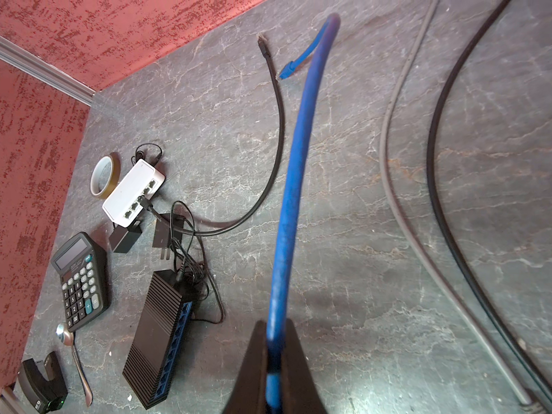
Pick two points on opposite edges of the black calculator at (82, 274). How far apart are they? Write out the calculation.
Real size ~ 15.0 cm
Edges: (72, 236), (94, 318)
Size in pixels = sqrt((94 - 72)**2 + (318 - 236)**2) = 85 px
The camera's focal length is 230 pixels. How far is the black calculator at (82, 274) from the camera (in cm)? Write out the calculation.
Distance = focal length * real size / size in pixels = 230 * 15.0 / 85 = 40.6 cm
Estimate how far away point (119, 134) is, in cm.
54.3
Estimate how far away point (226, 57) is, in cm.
40.9
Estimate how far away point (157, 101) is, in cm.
49.1
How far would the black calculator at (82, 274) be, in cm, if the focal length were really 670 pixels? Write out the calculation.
Distance = focal length * real size / size in pixels = 670 * 15.0 / 85 = 118.2 cm
